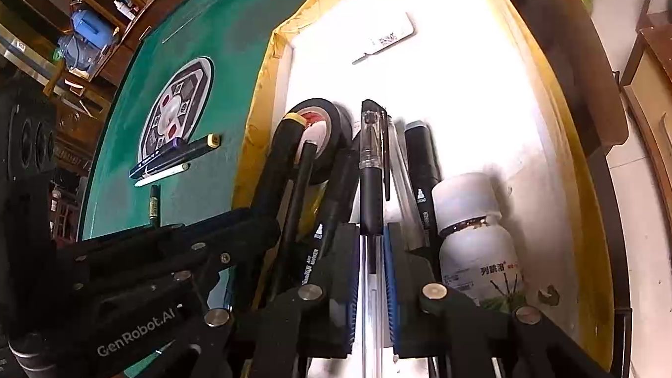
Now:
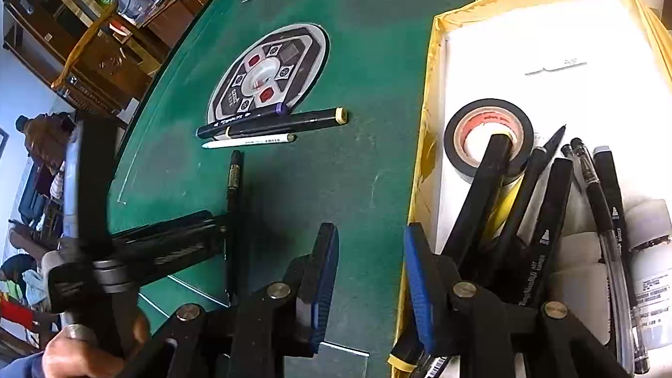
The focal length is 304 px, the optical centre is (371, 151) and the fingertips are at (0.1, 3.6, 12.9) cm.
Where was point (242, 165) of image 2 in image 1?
[159, 196]
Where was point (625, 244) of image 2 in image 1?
[434, 231]
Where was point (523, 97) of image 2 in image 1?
[348, 90]
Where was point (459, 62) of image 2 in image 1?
[299, 68]
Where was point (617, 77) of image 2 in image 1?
[447, 39]
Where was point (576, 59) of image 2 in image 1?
[395, 34]
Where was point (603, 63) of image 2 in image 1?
[433, 29]
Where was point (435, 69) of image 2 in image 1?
[266, 83]
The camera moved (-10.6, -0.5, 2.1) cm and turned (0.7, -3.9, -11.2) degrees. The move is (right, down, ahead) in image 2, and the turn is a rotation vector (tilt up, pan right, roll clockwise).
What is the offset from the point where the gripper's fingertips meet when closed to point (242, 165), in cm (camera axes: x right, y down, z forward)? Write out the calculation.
Same point in image 1: (159, 196)
Lens distortion: too large to triangulate
Depth ≈ 29.6 cm
Right of the camera ≈ -13.4 cm
Down from the camera ≈ 1.4 cm
Offset = (right, down, depth) - fingertips = (-13.4, 1.4, 29.6) - (0.1, 3.6, 12.9) = (-13.5, -2.2, 16.7) cm
Between the fingers? no
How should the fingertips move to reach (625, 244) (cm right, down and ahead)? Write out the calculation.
Same point in image 1: (434, 231)
Lens distortion: too large to triangulate
Depth ≈ 11.7 cm
Right of the camera ≈ 13.9 cm
Down from the camera ≈ 5.1 cm
Offset = (right, down, depth) - fingertips = (13.9, 5.1, 11.7) - (0.1, 3.6, 12.9) = (13.8, 1.5, -1.2) cm
Between the fingers? no
